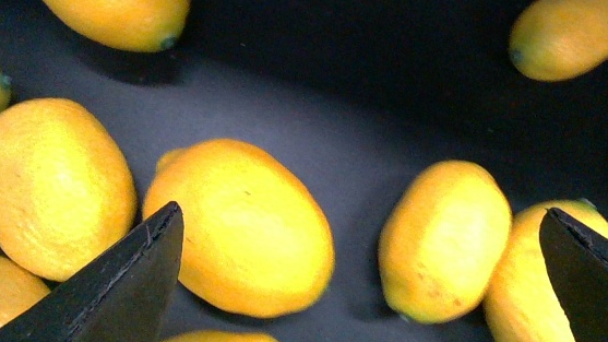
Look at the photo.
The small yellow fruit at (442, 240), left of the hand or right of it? right
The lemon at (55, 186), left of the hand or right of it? left
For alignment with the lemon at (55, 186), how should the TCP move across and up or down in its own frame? 11.2 centimeters to the left; 3.4 centimeters down
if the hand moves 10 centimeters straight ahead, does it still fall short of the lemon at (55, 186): no
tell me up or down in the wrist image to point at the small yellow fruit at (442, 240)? down
